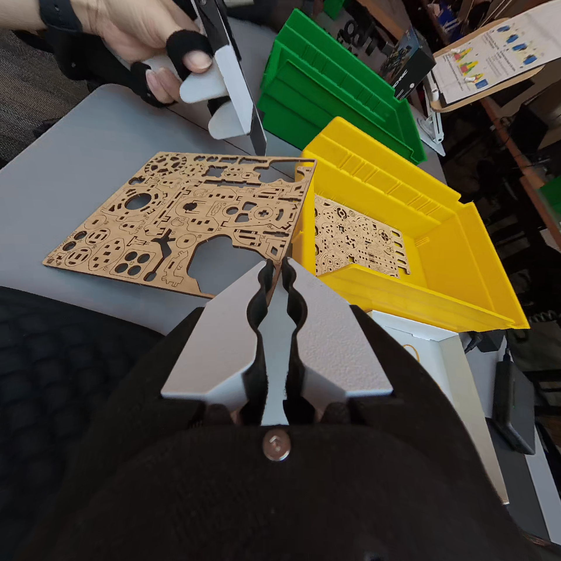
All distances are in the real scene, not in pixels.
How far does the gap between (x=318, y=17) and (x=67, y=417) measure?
118.8 cm

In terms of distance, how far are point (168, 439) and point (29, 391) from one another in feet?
0.505

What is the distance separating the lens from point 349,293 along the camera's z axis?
9.54 inches

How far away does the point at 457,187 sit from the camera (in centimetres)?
269.3

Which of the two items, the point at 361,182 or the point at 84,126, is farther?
the point at 361,182

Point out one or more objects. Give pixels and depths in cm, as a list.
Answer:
- counter (76, 145): 22.9 cm
- laser-cut plywood sheet (182, 221): 18.3 cm
- yellow bin (455, 242): 38.8 cm

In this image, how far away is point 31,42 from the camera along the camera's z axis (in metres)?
0.262

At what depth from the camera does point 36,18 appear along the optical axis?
0.667 ft

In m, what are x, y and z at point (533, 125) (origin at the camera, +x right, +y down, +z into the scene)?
(1.653, -1.015, 1.541)

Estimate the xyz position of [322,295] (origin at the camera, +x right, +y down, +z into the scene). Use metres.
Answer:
(0.018, 0.007, 0.100)

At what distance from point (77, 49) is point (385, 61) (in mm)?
918

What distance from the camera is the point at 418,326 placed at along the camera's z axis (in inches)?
12.37

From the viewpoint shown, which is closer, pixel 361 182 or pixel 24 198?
pixel 24 198

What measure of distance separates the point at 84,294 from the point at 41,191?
0.101 m

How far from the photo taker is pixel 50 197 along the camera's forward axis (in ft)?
0.659

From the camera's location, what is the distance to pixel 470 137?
7.687 ft

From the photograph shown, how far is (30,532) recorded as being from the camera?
119 mm

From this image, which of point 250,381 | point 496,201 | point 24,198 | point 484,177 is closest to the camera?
point 250,381
